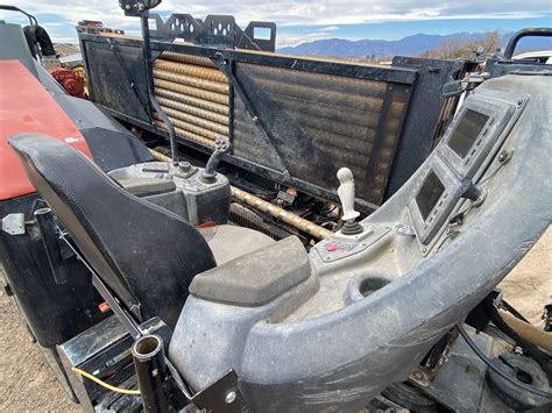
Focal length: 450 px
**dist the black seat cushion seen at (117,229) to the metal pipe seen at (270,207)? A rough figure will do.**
127 cm

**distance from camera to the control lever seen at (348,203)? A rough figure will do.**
123 cm

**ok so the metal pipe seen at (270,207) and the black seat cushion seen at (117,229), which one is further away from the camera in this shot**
The metal pipe

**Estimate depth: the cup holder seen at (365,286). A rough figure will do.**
103 cm

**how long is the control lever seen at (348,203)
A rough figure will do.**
19 cm

